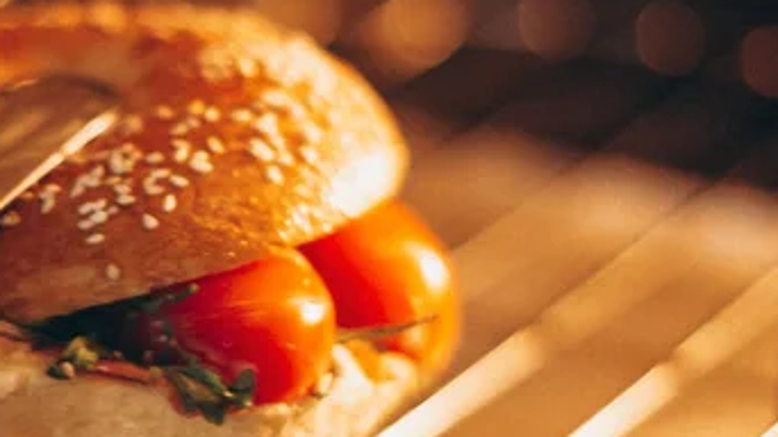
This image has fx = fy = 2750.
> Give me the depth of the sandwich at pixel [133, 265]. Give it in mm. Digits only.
425
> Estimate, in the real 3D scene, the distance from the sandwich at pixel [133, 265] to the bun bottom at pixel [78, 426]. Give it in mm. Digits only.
26
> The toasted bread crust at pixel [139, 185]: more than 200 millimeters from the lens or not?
yes
